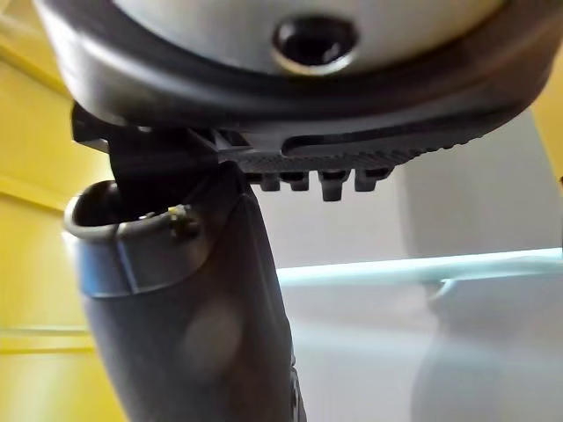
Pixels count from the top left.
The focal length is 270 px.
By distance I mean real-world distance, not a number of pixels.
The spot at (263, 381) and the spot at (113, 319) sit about 1.8 in from each other.
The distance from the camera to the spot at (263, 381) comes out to 3.2 in.
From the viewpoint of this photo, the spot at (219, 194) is 2.6 in away.
